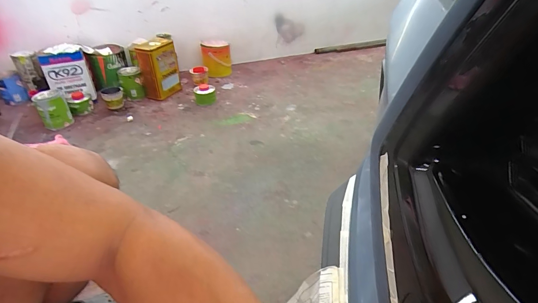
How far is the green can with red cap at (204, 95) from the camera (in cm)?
143.5
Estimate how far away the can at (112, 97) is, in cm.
139.5
